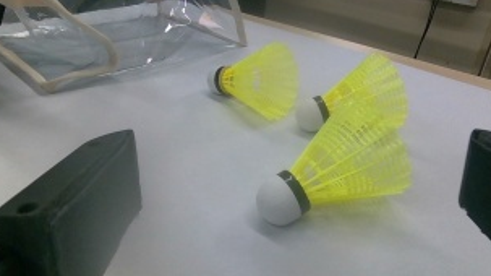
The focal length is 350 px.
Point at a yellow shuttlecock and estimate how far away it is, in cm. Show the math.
Location: (260, 80)
Edge pixels: (245, 59), (273, 119)
Size in pixels = sqrt((273 - 245)^2 + (119 - 59)^2) = 66 px
Real size ≈ 5.7 cm
Distance = focal length * real size / size in pixels = 350 * 5.7 / 66 = 30.2 cm
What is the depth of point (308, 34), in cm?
61.0
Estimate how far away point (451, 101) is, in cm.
35.6
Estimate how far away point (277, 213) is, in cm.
18.6
